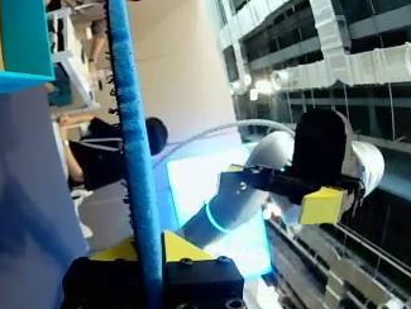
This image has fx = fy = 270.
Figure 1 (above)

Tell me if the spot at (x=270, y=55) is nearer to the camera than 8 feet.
Nope.
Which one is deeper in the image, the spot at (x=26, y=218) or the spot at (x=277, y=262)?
Probably the spot at (x=277, y=262).
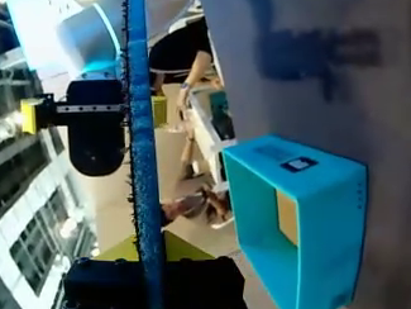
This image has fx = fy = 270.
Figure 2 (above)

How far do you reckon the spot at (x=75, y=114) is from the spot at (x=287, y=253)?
I get 2.0 feet.
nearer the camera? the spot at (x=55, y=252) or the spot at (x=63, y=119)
the spot at (x=63, y=119)
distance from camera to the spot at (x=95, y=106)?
0.9 feet or so.
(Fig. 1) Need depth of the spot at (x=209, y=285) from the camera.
I'd say 0.2 feet.
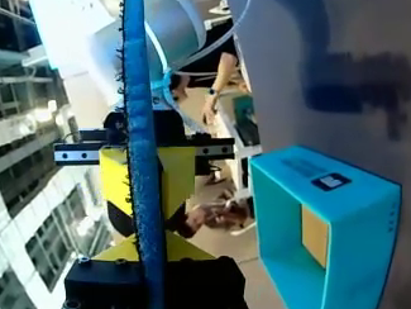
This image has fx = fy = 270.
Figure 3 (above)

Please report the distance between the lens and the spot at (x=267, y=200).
Close to 2.2 feet.
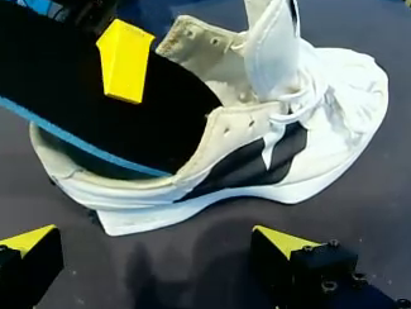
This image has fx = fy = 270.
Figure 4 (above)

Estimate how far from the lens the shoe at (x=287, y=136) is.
Maybe 0.5 feet.
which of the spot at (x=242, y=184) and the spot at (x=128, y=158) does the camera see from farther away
The spot at (x=242, y=184), by depth.
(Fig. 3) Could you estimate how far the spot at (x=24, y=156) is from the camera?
Depth: 16.1 feet.
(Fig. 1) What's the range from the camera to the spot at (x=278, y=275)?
Approximately 22.5 feet.
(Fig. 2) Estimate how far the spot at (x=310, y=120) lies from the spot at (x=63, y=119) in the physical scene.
Around 1.4 feet.
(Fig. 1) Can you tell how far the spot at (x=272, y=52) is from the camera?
It's roughly 19.9 feet from the lens.
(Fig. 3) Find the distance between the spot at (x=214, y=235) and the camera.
Looks like 8.1 feet.
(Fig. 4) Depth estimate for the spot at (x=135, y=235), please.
The camera is 0.7 feet from the spot at (x=135, y=235).
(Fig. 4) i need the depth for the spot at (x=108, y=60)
Maybe 0.4 feet.
